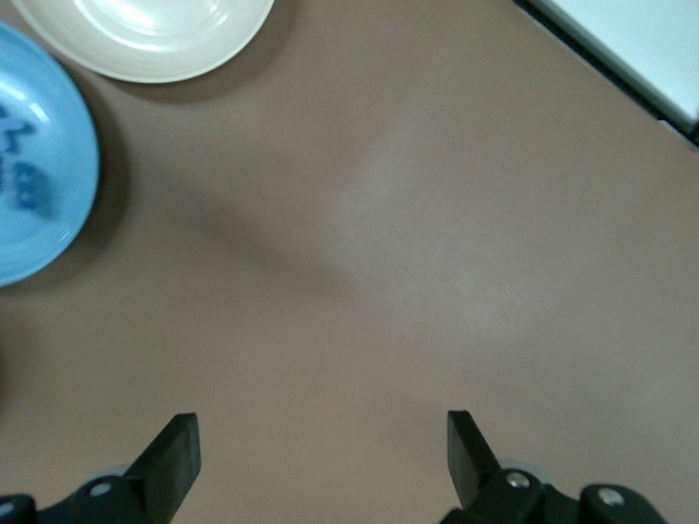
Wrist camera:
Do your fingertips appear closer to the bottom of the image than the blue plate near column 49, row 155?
yes

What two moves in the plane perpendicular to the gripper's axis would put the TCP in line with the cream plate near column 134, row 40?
left: 154 millimeters and up: 211 millimeters

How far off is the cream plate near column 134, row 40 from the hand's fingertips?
319 millimeters

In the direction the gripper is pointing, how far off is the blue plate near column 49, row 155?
180 millimeters

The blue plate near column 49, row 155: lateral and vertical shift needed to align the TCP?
left: 223 millimeters and up: 124 millimeters

